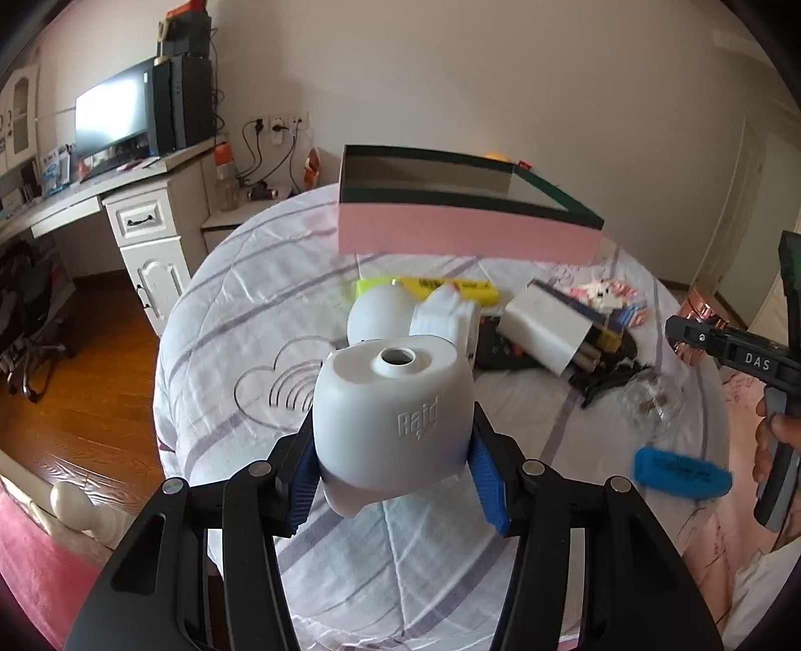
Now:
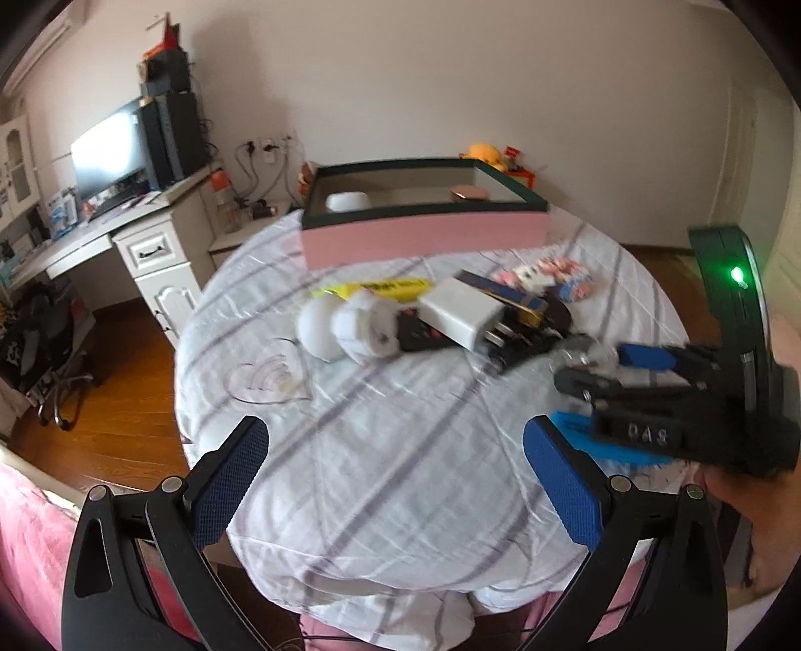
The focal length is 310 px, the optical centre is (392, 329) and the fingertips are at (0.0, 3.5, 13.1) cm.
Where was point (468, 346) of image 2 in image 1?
[557, 369]
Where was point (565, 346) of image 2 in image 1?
[640, 377]
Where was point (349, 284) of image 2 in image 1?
[398, 276]
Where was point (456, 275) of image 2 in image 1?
[535, 283]
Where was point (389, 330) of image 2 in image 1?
[474, 341]
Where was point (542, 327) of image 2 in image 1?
[619, 355]
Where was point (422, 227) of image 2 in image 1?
[477, 222]
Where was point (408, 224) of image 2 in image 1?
[461, 217]
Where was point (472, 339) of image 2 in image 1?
[566, 361]
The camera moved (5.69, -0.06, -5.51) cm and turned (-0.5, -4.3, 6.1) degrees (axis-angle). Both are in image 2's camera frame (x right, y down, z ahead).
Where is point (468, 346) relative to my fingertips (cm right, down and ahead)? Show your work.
Match in image 1: (557, 369)
Lens distortion: too large to triangulate
Depth by eye ≈ 20.2 cm
Right of the camera = (x − centre x) × depth / focal length = (468 − 392) × 20.2 / 310 = 5.0 cm
Down from the camera = (y − centre y) × depth / focal length = (346 − 329) × 20.2 / 310 = 1.1 cm
Offset = (right, down, depth) − fingertips = (5.0, 1.1, 20.2) − (0.0, 3.5, 13.1) = (5.0, -2.4, 7.1) cm
Is that point where the fingertips would close? no
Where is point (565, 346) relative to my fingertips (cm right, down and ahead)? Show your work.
Match in image 1: (640, 377)
Lens distortion: too large to triangulate
Depth by eye ≈ 20.3 cm
Right of the camera ≈ 12.8 cm
Down from the camera ≈ 1.3 cm
Offset = (right, down, depth) − fingertips = (12.8, 1.3, 20.3) − (0.0, 3.5, 13.1) = (12.8, -2.2, 7.2) cm
Is that point where the fingertips would close? no
